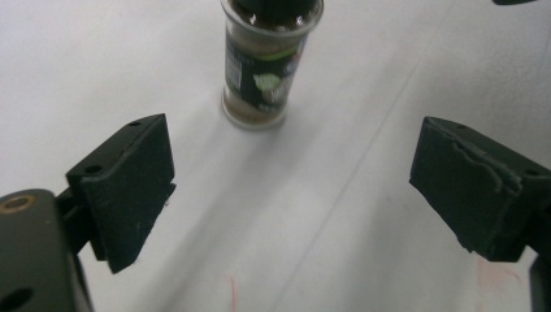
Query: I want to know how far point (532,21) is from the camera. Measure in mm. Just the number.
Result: 278
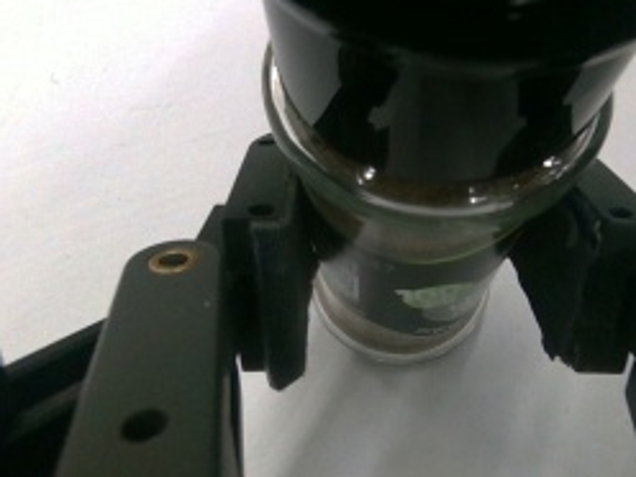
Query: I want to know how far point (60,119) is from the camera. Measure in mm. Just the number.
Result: 164
